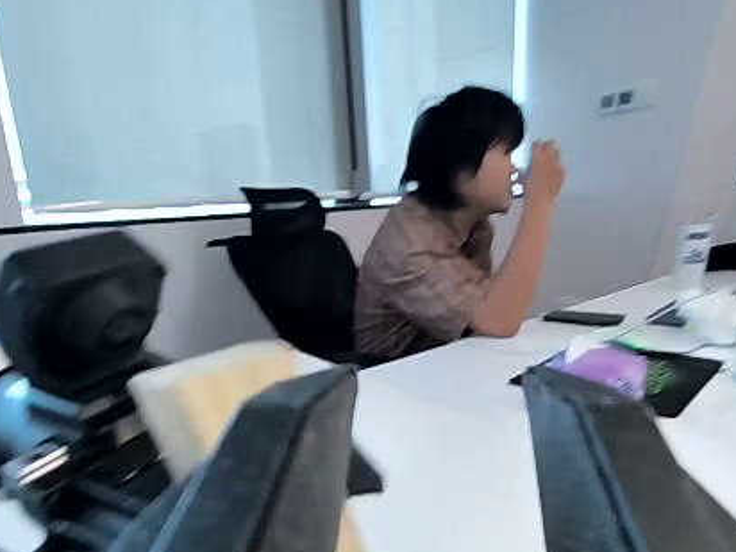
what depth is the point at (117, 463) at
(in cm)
The camera sees the point at (117, 463) at a depth of 19.4 cm.
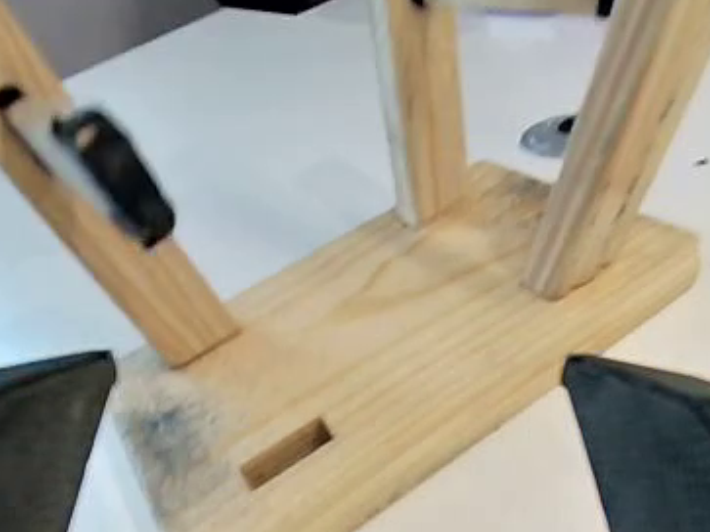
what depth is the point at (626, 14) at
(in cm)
The camera sees the point at (626, 14) at a depth of 17.6 cm.
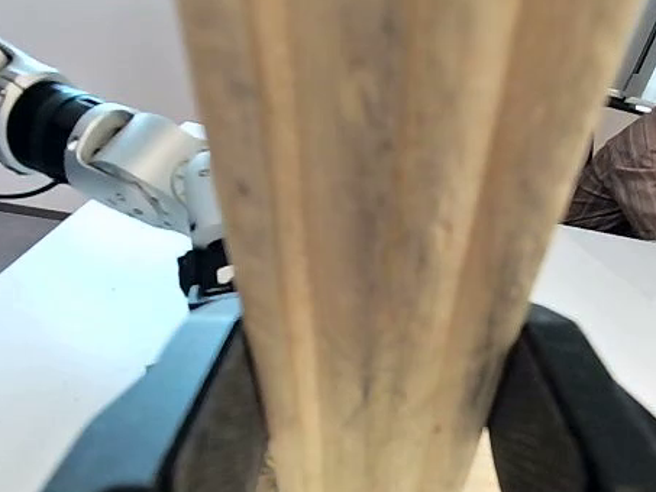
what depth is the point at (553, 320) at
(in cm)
The camera sees the point at (553, 320) at a depth of 6.9 cm.
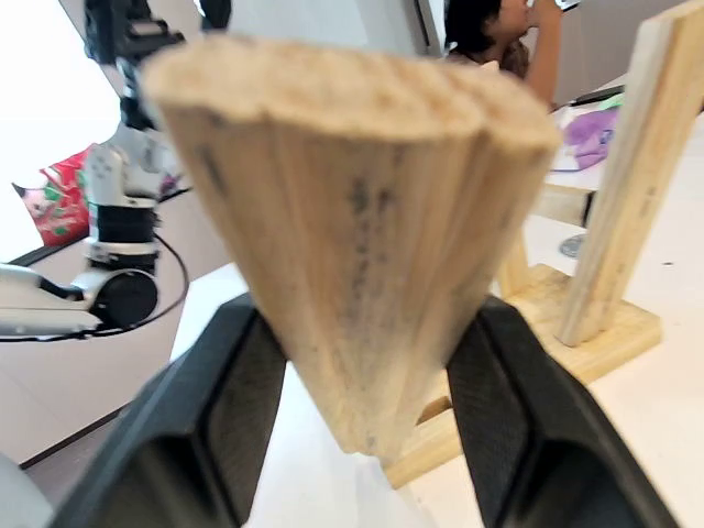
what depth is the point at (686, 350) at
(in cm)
The camera sees the point at (686, 350) at a depth of 24.8 cm.
